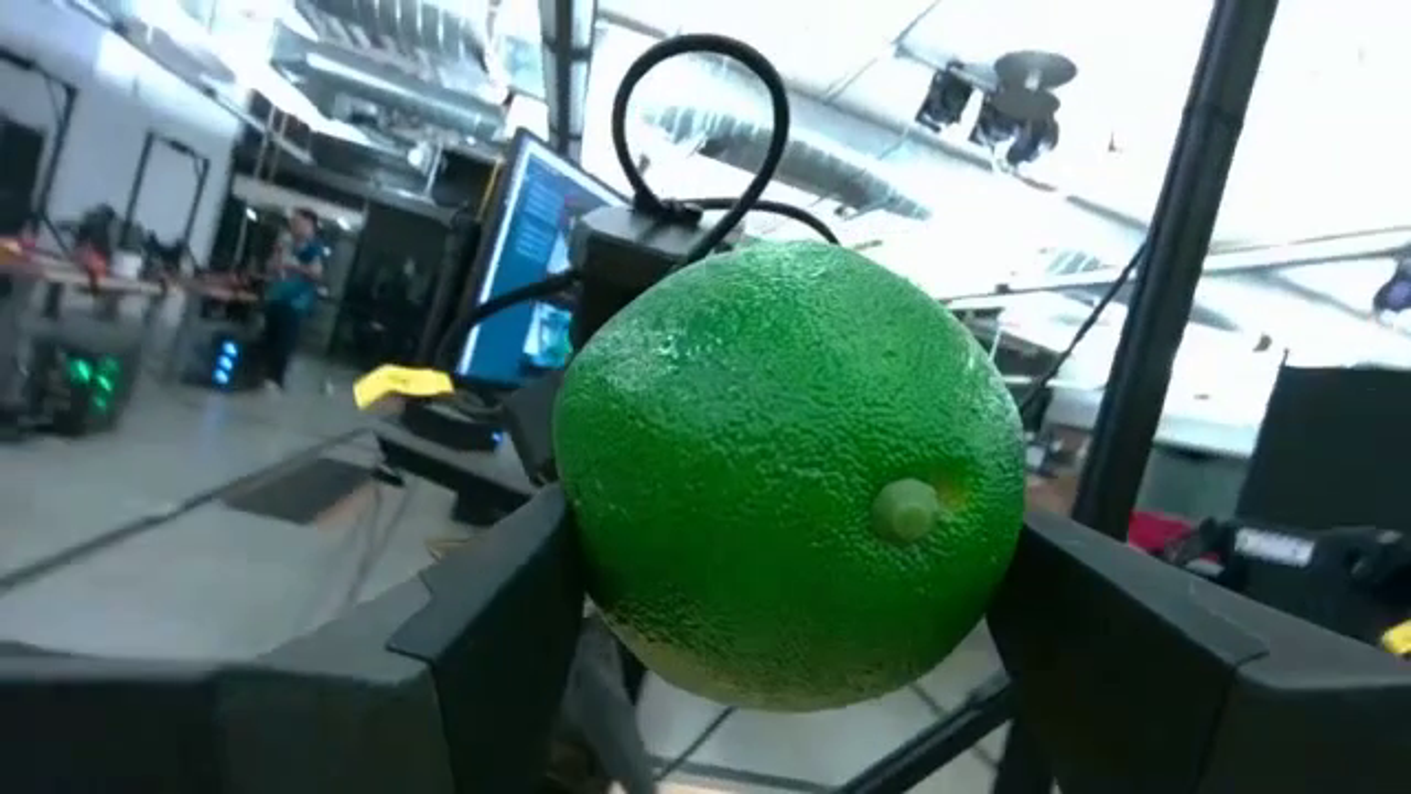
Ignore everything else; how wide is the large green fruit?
5.7 centimeters

